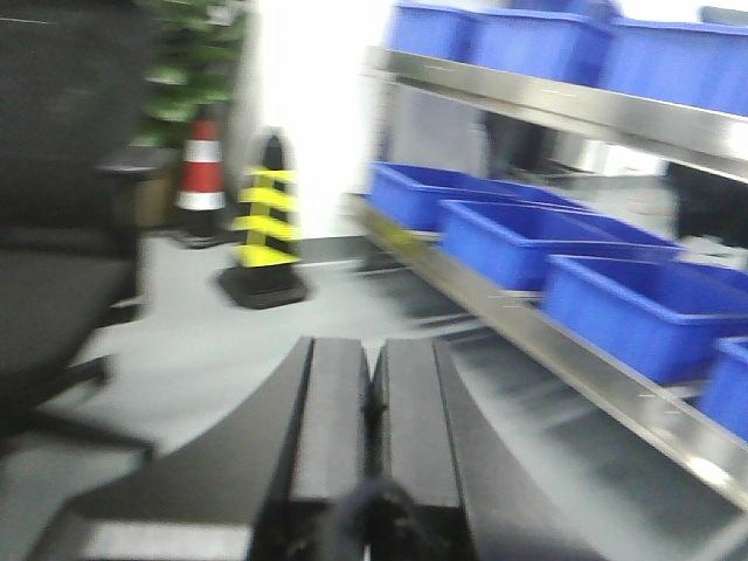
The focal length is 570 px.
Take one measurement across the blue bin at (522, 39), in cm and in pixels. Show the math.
Physical size ≈ 36.4 cm
Edges: (476, 31), (604, 54)
Size in the image = √((604 - 476)² + (54 - 31)²) = 130 px
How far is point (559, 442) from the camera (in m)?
1.521
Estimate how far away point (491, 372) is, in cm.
179.0
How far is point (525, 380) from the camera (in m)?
1.774
